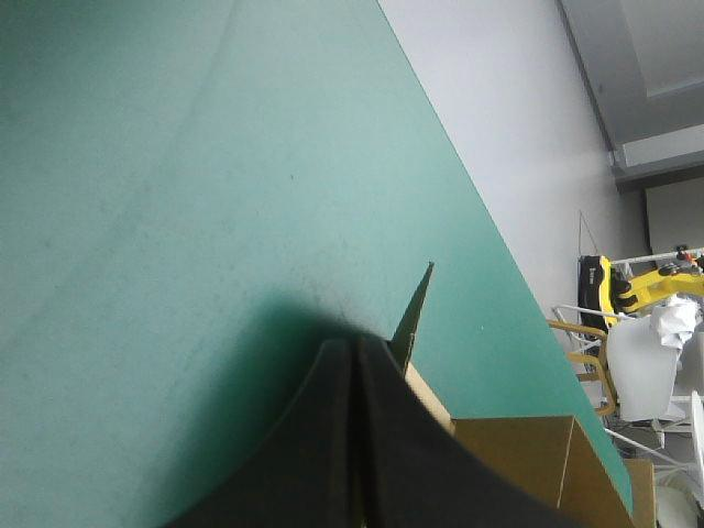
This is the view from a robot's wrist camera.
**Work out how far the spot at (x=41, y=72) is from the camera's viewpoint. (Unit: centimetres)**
24.0 cm.

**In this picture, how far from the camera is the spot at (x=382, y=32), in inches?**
20.6 in.

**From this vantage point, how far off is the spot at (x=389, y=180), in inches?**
19.0 in.

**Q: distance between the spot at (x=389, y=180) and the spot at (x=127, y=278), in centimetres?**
27.6 cm.

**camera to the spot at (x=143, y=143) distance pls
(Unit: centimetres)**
27.6 cm.

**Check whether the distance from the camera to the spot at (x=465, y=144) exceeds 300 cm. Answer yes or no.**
No.

